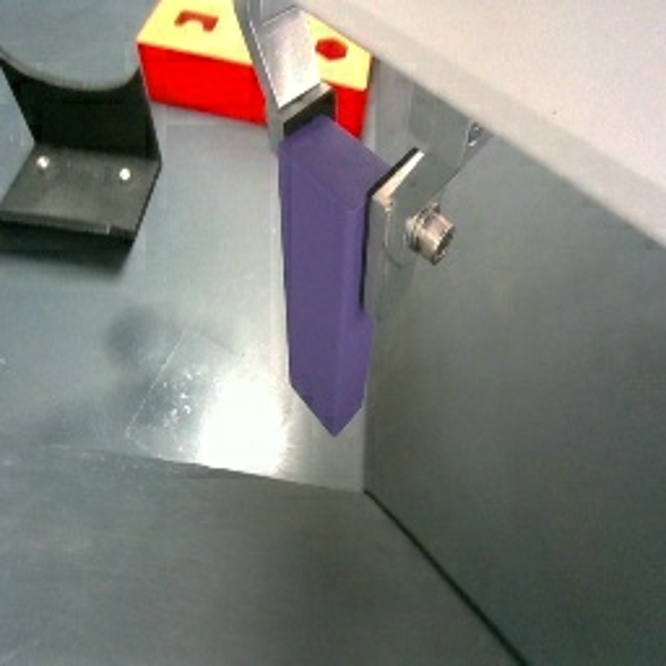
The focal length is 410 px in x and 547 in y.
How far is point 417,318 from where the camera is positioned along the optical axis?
0.279 meters

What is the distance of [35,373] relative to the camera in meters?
0.287

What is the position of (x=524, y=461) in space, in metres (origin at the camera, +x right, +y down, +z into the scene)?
(0.094, 0.046, 0.191)

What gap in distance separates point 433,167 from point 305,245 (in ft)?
0.159

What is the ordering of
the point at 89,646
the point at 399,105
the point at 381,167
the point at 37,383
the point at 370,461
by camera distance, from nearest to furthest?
the point at 381,167 → the point at 89,646 → the point at 370,461 → the point at 37,383 → the point at 399,105

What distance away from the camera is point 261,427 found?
11.09 inches

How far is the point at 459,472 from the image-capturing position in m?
0.215

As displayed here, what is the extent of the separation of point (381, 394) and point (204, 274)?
0.164m

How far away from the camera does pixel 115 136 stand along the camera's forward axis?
1.211ft

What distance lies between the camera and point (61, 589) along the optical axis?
0.535 feet

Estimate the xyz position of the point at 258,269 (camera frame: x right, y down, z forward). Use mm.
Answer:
(-56, -40, 342)

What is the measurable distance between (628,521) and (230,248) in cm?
29.9

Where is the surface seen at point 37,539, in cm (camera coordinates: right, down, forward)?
(-13.2, 7.1, 18.4)

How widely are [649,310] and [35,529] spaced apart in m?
0.290

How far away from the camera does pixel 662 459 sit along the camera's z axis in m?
0.155

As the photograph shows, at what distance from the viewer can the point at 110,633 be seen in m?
0.149

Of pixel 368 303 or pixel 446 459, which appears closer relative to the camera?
pixel 368 303

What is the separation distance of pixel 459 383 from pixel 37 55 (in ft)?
1.724

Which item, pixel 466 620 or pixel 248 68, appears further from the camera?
pixel 248 68

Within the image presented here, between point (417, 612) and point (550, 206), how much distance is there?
180mm

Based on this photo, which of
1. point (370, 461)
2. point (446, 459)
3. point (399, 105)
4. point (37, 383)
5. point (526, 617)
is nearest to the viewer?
point (526, 617)

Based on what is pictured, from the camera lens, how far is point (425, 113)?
100 millimetres

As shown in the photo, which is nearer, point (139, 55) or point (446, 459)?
point (446, 459)
